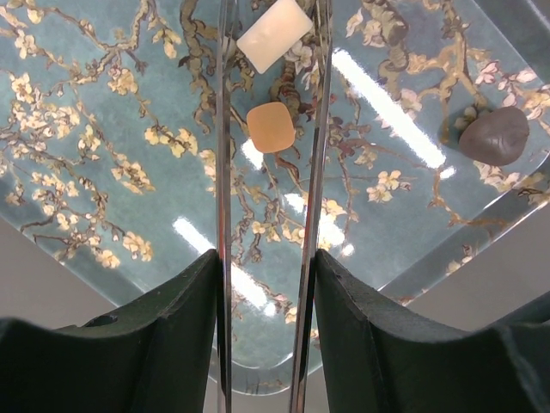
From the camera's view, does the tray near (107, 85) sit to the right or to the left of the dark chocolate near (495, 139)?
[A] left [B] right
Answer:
A
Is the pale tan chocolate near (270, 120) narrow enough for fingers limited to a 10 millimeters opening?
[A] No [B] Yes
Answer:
A
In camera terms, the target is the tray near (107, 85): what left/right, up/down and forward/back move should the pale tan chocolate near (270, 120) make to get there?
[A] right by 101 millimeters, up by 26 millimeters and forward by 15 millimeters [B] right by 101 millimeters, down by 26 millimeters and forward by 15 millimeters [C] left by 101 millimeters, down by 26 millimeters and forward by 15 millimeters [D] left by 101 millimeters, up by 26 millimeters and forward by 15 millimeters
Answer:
D
